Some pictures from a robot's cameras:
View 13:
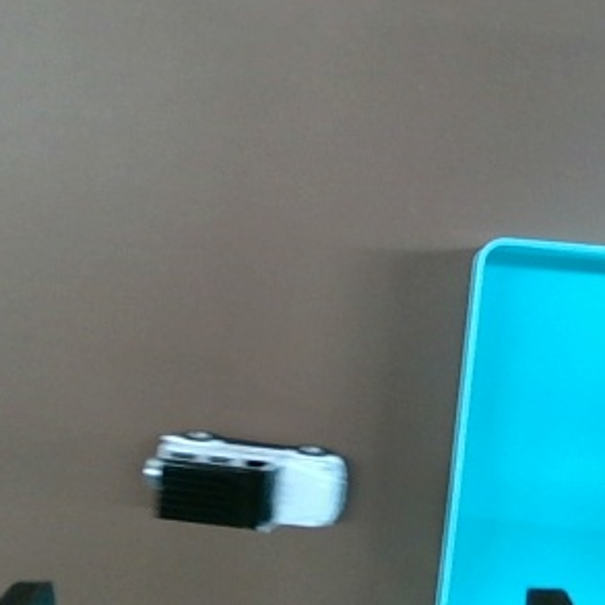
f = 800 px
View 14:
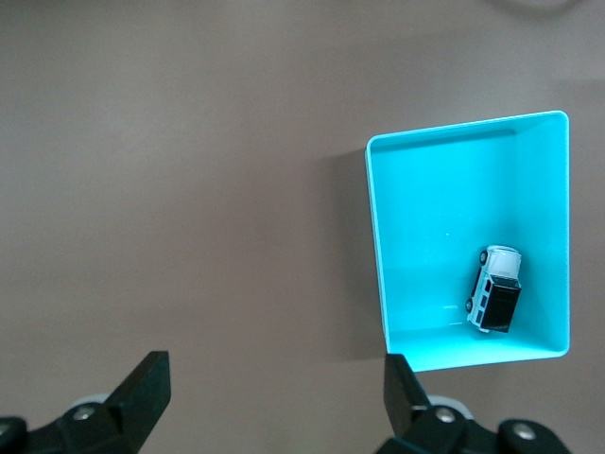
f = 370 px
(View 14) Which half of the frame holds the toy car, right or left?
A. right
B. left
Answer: A
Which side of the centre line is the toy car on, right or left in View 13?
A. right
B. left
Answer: B
